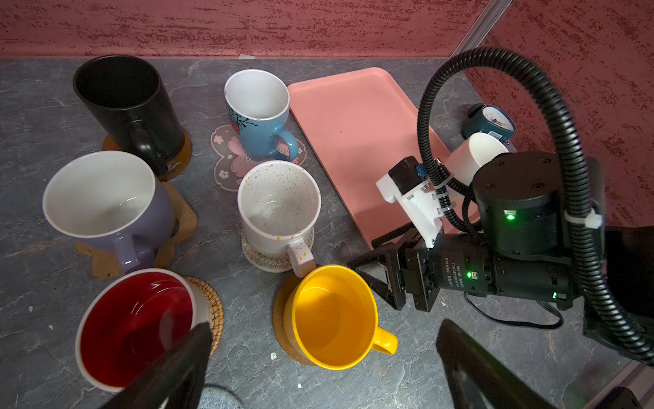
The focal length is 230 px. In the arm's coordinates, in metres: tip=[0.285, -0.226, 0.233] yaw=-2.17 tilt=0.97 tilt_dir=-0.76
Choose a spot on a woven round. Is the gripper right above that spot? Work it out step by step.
Woven round: pixel (216, 305)
Where the gripper would land: (290, 334)
Offset right in the image ≈ -0.081 m
Offset up in the image ≈ 0.030 m
Image right, in the arm's axes = (cos(yaw), sin(yaw)) = (cos(-2.17), sin(-2.17)) = (-0.564, -0.826)
Image up, in the arm's axes = (-sin(yaw), cos(yaw)) = (0.826, -0.564)
Move = offset right · image right + offset up · image up = -0.081 · (-0.564, -0.826) + 0.030 · (0.826, -0.564) = (0.070, 0.050) m
Target = tip + move = (0.285, -0.226) + (0.070, 0.050) = (0.355, -0.176) m
Distance to move = √(0.070² + 0.050²) = 0.086 m
Lined up (within 0.02 m)? 0.086 ≥ 0.02, so no
